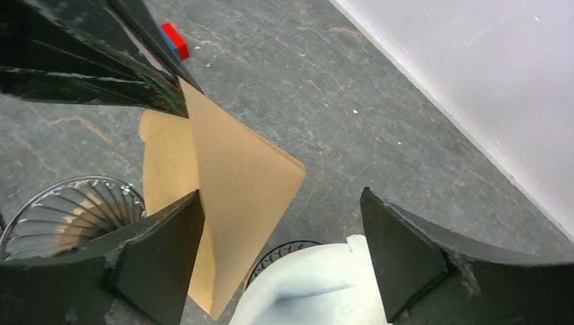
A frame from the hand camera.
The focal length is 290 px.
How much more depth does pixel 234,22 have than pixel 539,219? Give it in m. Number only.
0.100
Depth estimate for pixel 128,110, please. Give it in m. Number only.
0.492
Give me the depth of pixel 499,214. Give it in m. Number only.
0.495
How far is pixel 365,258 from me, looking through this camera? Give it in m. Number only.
0.215
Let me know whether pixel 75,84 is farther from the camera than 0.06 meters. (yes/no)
yes
